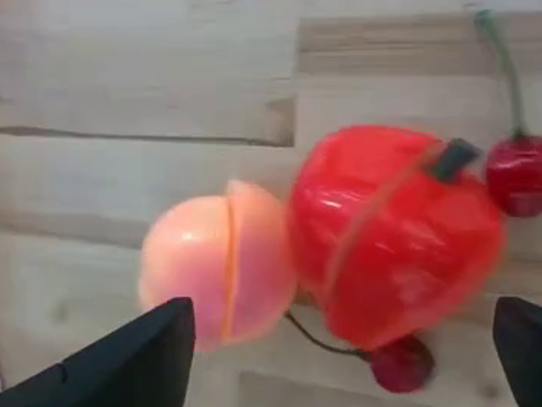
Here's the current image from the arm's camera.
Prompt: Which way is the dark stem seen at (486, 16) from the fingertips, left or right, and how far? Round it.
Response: 0.04 metres to the right

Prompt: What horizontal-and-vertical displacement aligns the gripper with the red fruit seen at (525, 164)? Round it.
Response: 0.05 metres to the right and 0.02 metres up

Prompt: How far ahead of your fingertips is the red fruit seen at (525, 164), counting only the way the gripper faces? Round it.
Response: 0.04 metres

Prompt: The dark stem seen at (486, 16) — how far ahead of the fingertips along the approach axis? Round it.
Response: 0.07 metres

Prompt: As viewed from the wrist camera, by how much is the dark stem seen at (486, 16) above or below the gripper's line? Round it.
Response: 0.06 metres up

